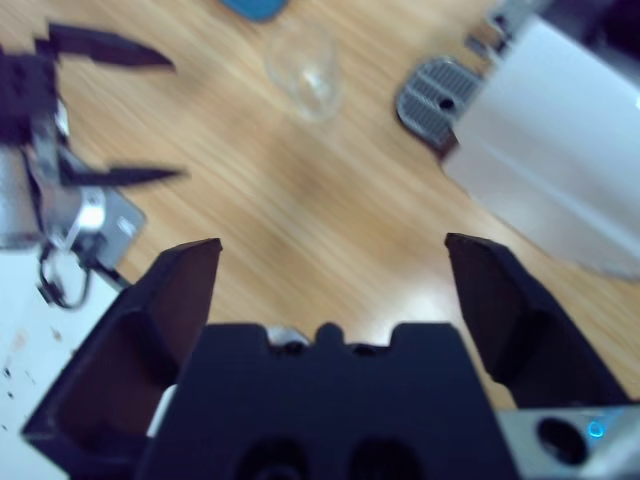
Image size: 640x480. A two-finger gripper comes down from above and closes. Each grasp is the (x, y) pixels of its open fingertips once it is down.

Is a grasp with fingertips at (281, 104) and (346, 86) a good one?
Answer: Yes

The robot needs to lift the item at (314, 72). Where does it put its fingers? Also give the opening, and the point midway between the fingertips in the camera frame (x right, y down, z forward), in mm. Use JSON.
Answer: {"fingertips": [[280, 97], [345, 64]], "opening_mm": 90, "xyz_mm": [-20, -217, 370]}

